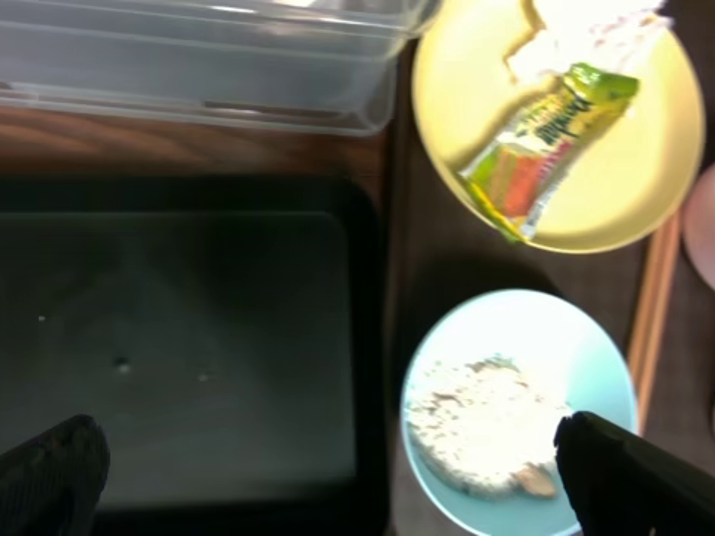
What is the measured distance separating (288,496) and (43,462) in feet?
0.668

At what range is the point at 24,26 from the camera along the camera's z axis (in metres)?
0.200

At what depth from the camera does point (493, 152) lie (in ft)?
0.958

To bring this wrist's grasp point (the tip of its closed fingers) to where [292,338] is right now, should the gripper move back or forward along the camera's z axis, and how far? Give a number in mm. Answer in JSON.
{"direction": "forward", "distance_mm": 172}

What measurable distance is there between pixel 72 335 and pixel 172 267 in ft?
0.205

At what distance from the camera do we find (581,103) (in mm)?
301

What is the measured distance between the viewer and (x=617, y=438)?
0.264 feet

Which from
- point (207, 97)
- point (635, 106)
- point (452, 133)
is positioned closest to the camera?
point (207, 97)

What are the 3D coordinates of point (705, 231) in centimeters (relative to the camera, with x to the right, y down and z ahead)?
(20.5, -2.2, 29.7)

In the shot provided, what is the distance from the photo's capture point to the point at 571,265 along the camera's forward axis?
0.996ft

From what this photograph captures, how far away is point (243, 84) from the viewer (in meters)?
0.263

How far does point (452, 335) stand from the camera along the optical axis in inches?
10.87

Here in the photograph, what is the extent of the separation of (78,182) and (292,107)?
125 millimetres

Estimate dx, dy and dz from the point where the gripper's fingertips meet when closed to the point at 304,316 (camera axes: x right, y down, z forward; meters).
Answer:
(-0.023, -0.007, 0.175)

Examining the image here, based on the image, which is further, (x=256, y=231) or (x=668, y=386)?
(x=668, y=386)

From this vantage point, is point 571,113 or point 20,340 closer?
point 20,340

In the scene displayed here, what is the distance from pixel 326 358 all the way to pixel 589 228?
180mm

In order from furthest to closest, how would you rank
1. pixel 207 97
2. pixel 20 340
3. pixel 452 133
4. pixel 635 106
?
pixel 635 106, pixel 452 133, pixel 207 97, pixel 20 340

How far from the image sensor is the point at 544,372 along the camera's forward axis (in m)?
0.287

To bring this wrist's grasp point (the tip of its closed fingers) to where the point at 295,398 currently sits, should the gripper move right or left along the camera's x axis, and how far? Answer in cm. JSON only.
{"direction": "left", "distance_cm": 2.7}

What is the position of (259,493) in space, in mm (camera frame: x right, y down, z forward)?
(-52, 120, 254)

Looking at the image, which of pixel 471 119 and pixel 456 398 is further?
pixel 471 119

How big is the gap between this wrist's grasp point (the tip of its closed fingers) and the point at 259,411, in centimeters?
17.6

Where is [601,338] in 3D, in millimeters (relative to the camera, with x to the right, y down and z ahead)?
(138, 40, 283)

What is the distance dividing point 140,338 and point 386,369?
0.135 meters

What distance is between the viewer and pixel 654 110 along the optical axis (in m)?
0.325

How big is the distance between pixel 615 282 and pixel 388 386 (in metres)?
0.158
